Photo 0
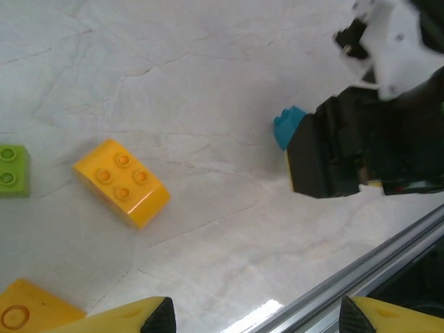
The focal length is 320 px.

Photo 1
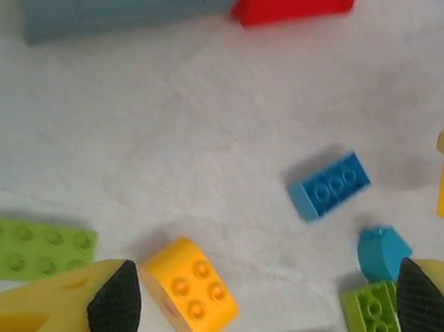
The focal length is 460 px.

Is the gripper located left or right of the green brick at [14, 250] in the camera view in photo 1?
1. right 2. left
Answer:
1. right
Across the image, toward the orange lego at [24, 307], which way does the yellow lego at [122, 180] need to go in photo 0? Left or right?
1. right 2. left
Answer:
2. left
